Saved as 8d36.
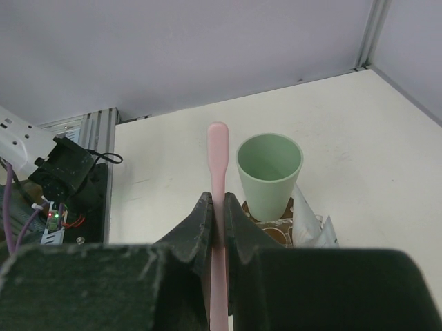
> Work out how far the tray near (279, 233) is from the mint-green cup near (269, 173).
114 mm.
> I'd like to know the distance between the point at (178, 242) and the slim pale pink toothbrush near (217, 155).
53 mm.
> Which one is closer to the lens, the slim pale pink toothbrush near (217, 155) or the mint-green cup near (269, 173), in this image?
The slim pale pink toothbrush.
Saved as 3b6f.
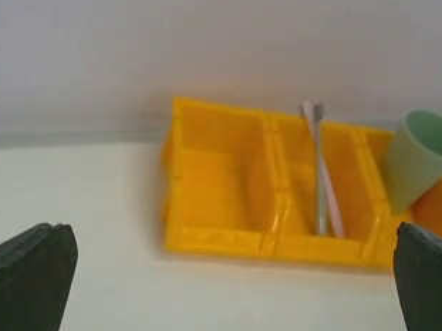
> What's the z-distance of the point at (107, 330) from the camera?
532 mm.
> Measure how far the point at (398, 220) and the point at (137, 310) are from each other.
373 mm.
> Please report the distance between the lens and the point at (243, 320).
578 mm.
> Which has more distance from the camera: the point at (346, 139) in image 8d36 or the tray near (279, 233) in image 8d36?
The point at (346, 139) in image 8d36.
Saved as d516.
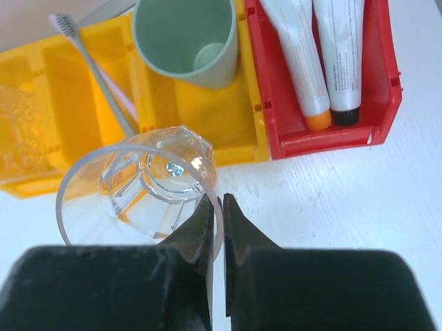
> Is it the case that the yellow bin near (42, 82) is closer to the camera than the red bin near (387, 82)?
No.
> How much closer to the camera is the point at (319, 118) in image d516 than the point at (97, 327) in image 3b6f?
241 mm.
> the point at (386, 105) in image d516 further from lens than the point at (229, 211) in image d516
Yes.
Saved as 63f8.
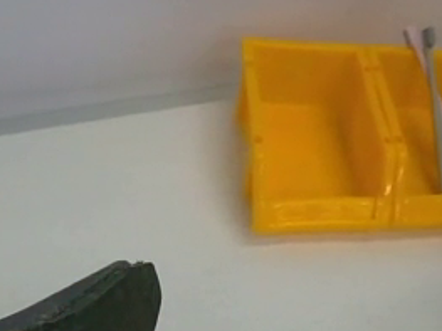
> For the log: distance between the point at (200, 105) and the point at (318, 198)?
179 mm.
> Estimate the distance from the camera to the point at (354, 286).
546 mm.
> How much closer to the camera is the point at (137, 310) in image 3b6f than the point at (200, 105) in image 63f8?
113 mm.
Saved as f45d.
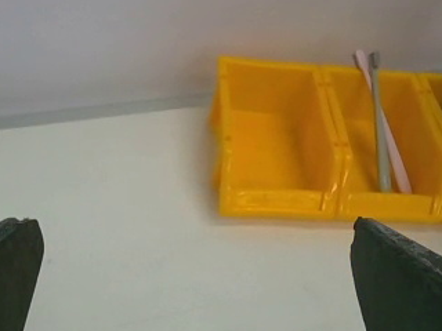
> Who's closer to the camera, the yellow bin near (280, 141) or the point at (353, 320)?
The point at (353, 320).
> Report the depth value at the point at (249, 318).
504 mm.
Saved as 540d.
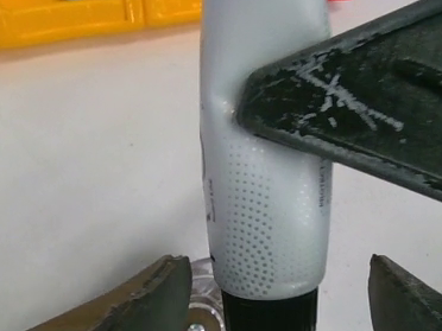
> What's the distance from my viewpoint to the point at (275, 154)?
110 mm.
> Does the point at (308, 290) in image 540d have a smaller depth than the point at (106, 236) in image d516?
Yes.
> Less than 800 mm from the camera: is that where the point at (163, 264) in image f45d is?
Yes.
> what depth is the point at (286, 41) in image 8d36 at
704 mm.
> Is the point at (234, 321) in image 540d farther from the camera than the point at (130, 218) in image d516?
No.
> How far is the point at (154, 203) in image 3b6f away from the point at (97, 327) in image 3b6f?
165 mm.
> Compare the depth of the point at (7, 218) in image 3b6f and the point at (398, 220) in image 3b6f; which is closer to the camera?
The point at (7, 218) in image 3b6f.
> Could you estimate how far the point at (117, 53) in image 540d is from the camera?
454 mm.
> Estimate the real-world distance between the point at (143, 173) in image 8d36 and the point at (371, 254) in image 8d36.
562 mm.
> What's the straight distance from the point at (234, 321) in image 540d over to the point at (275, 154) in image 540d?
49 mm.
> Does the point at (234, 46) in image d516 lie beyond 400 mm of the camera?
No.
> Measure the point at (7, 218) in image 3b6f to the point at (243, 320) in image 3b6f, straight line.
268 mm.
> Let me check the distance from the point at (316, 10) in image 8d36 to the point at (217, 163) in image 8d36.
703 mm.
